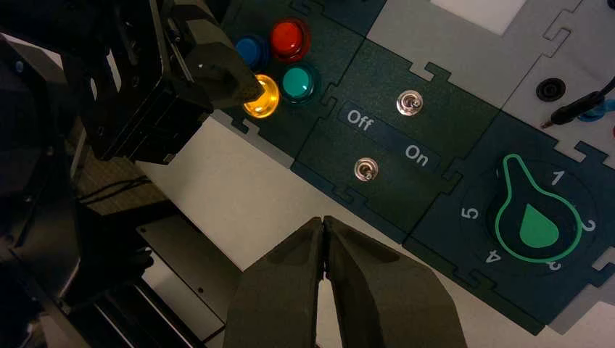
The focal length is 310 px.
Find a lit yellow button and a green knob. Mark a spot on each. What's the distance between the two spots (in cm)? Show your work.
Lit yellow button: at (265, 100), depth: about 23.1 cm
Green knob: at (535, 218), depth: about 17.2 cm
Gap in the image plane: about 17.8 cm
Depth gap = 23.1 - 17.2 = 5.9 cm
Distance = sqrt(gap in the image plane^2 + depth gap^2) = sqrt(17.8^2 + 5.9^2) = 18.8 cm
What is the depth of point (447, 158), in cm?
20.2
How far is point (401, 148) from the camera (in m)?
0.210
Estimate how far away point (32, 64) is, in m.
0.299
